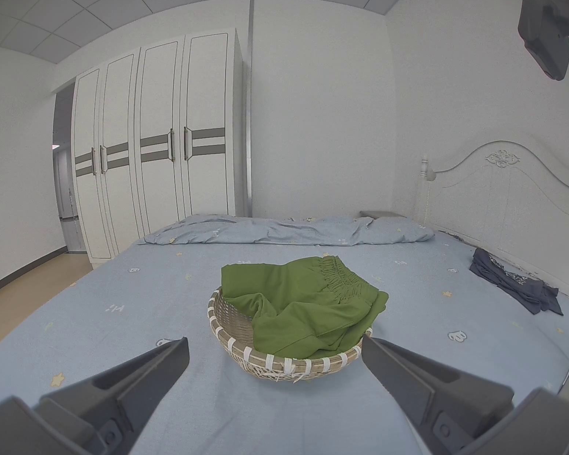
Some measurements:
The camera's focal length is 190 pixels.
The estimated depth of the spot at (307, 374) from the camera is 7.3 in.
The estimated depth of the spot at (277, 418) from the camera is 6.9 in.
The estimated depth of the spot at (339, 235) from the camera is 35.9 in.
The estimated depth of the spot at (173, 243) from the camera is 33.7 in.
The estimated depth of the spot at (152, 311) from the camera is 14.5 in.
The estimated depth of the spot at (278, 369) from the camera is 7.1 in.
